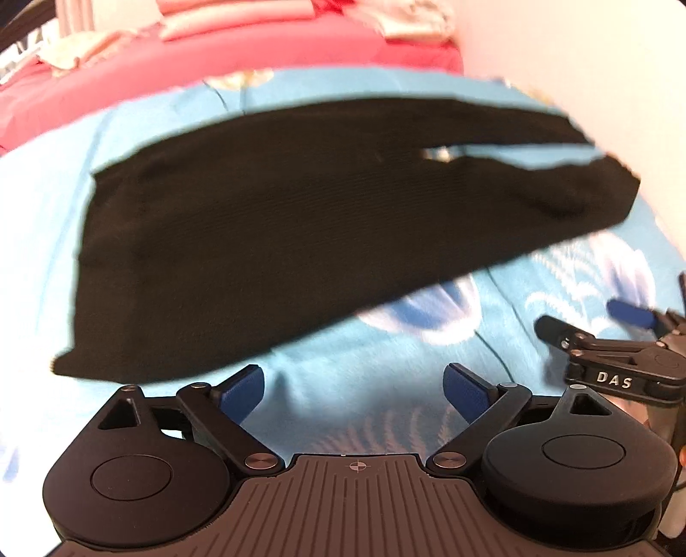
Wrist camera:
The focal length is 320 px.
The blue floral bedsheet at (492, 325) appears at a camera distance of 20.5 cm.
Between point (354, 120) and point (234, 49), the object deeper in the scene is point (234, 49).
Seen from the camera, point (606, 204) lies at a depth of 32.0 cm.
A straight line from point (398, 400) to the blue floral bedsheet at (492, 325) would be 8.6 cm long.
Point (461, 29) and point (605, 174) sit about 84.4 cm from each other.
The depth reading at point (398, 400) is 17.0 cm.
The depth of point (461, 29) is 80.3 cm.
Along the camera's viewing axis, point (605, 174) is 37.1 cm out.
